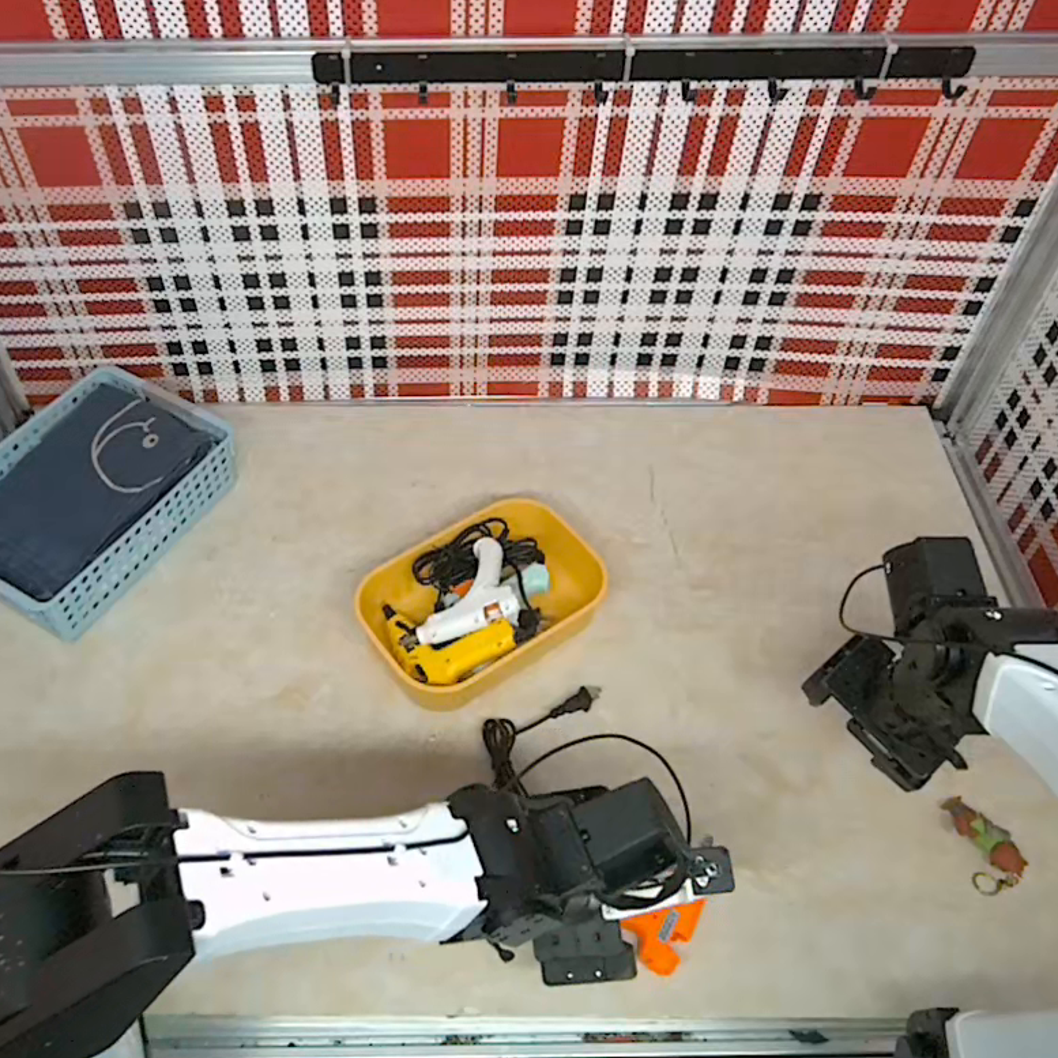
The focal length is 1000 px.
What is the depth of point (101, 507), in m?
1.069
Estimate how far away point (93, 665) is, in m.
1.024
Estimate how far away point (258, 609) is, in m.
1.057
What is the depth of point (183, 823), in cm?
47.3
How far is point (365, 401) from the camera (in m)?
1.303
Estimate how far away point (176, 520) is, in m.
1.081
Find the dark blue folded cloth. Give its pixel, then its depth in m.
(116, 450), 1.093 m
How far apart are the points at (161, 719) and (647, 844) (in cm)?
54.8
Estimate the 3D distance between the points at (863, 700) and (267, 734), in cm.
54.7
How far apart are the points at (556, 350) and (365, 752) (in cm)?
56.4
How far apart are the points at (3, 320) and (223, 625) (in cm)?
47.0
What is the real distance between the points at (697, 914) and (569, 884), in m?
0.302
